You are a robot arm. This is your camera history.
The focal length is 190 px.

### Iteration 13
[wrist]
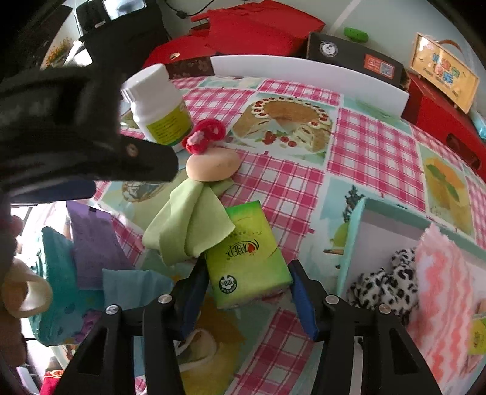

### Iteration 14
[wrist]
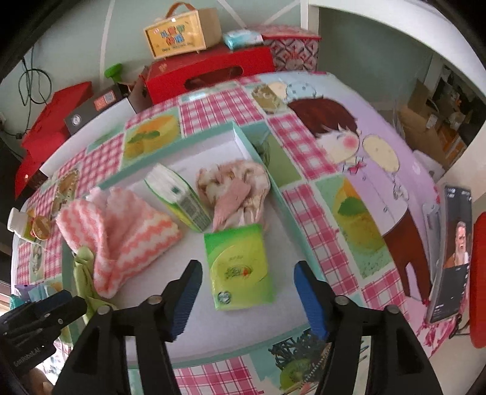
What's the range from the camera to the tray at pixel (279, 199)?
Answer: approximately 6.5 inches
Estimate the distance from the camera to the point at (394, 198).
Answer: approximately 6.6 inches
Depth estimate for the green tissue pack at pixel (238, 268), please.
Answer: approximately 5.4 inches
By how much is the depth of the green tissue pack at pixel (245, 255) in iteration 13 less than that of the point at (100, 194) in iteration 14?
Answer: 2.5 inches
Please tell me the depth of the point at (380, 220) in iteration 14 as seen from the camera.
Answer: approximately 6.4 inches
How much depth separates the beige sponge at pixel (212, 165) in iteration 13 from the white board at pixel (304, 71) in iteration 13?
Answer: approximately 3.9 inches
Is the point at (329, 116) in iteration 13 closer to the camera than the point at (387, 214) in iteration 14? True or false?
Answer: false
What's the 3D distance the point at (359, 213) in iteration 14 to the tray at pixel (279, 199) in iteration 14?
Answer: approximately 3.6 inches
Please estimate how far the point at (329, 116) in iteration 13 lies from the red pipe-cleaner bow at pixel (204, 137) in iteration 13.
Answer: approximately 6.1 inches
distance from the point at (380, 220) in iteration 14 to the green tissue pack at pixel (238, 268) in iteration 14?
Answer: approximately 6.1 inches
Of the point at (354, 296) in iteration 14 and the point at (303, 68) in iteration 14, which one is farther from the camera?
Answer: the point at (303, 68) in iteration 14
